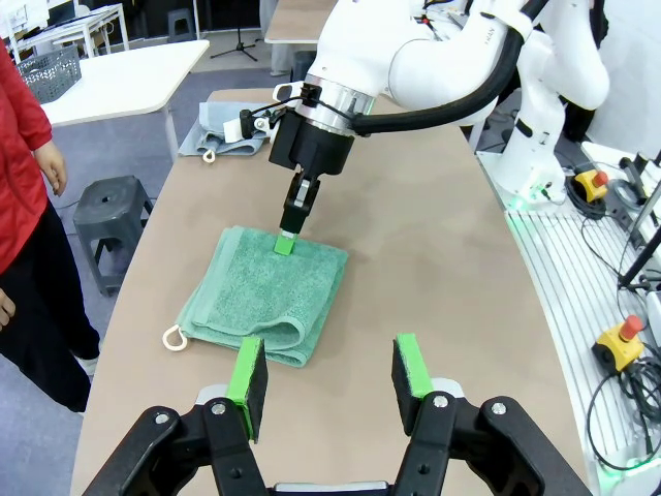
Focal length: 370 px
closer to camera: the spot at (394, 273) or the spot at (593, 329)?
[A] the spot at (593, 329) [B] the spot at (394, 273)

B

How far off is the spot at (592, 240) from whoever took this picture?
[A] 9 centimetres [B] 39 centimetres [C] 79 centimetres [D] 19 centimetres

C

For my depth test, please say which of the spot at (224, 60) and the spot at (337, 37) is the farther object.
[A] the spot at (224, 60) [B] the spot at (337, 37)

A

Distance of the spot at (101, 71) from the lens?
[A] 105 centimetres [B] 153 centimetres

A

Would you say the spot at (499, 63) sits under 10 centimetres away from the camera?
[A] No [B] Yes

A

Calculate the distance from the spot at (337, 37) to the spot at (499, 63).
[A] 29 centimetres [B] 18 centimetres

B

